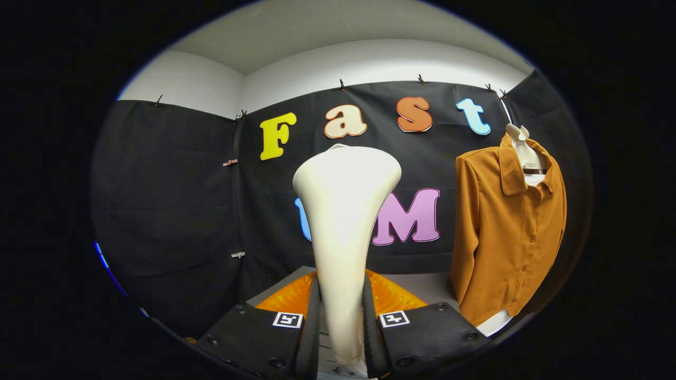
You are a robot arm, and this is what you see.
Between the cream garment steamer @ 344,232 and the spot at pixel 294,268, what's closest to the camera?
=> the cream garment steamer @ 344,232
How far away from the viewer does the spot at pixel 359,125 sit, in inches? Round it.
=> 35 in
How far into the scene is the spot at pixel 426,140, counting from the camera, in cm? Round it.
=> 78 cm
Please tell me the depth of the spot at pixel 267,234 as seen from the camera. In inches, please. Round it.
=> 42 in
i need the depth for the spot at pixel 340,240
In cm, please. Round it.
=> 11 cm
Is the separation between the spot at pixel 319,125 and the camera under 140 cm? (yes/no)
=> yes
